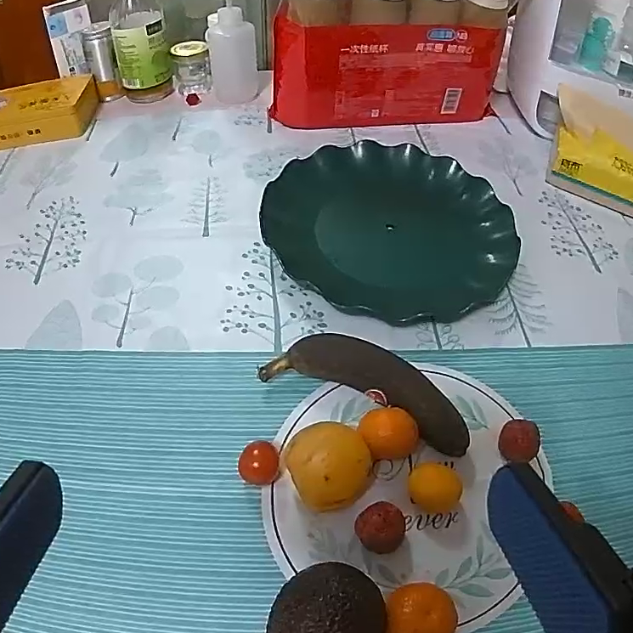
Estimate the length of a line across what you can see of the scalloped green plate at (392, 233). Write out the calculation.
Physical size ≈ 24.3 cm
Opposite edges: (262, 196), (516, 264)
Apparent size = √((516 - 262)² + (264 - 196)²) = 263 px
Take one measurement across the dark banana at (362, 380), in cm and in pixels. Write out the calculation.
Physical size ≈ 13.4 cm
Opposite edges: (288, 350), (465, 422)
Apparent size = √((465 - 288)² + (422 - 350)²) = 191 px
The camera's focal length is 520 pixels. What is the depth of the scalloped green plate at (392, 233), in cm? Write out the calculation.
Depth = focal length · physical size / apparent size = 520 · 24.3 / 263 = 48.0 cm
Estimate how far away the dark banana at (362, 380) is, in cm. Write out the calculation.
Depth = focal length · physical size / apparent size = 520 · 13.4 / 191 = 36.5 cm
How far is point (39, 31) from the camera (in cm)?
66.1
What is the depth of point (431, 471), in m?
0.309
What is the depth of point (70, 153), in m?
0.599
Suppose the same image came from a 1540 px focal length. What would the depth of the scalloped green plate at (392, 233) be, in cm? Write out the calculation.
Depth = focal length · physical size / apparent size = 1540 · 24.3 / 263 = 142.3 cm
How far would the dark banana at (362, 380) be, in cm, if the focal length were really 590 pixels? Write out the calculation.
Depth = focal length · physical size / apparent size = 590 · 13.4 / 191 = 41.4 cm
